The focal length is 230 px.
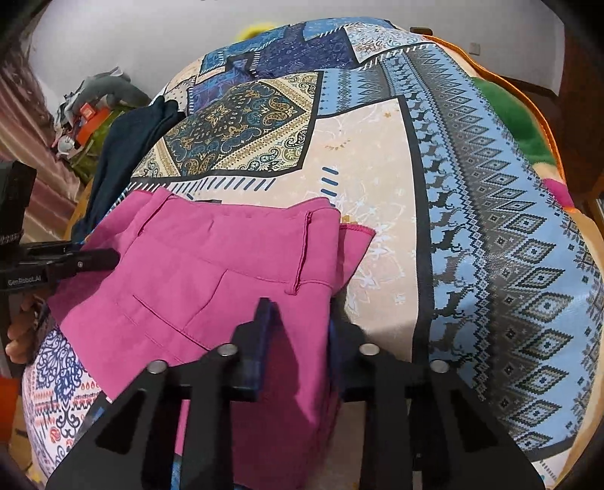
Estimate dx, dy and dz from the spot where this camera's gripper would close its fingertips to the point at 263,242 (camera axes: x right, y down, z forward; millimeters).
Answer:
(-21, -41, 12)

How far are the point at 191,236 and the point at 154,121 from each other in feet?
1.059

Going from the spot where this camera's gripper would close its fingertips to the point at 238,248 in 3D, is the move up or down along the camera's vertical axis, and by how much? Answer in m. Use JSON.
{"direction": "up", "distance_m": 0.037}

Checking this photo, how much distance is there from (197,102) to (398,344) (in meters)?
0.589

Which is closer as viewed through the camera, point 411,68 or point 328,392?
point 328,392

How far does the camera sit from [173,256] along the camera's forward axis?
0.153 metres

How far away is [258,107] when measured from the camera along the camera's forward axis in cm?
23.5

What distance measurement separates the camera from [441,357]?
0.243 ft

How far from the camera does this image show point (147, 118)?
327mm

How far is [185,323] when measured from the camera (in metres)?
0.122

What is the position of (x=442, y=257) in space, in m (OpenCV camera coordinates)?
(0.067, 0.003, 0.091)

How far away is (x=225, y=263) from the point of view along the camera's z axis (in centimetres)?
14.1

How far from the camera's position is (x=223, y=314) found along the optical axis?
12.1 cm

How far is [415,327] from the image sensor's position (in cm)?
8.7

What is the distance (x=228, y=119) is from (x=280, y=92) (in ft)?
0.241

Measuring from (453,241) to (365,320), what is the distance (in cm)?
5.6

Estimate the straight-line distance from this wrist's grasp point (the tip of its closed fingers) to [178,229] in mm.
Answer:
115

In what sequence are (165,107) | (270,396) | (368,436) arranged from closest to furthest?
(368,436) < (270,396) < (165,107)

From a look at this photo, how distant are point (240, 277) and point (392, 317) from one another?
0.281ft

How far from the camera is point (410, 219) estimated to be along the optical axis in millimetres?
116

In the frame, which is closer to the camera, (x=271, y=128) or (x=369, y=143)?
(x=369, y=143)

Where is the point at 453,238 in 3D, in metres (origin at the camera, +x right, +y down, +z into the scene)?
(0.074, -0.006, 0.092)

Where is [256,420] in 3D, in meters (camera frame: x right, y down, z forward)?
(-0.017, 0.074, 0.080)

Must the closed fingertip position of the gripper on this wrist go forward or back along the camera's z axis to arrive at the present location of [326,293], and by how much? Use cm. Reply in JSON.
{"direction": "back", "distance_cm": 1.9}

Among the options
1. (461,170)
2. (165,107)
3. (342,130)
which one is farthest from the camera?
(165,107)

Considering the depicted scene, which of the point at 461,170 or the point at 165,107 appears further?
the point at 165,107

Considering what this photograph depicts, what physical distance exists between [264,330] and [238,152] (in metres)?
0.190
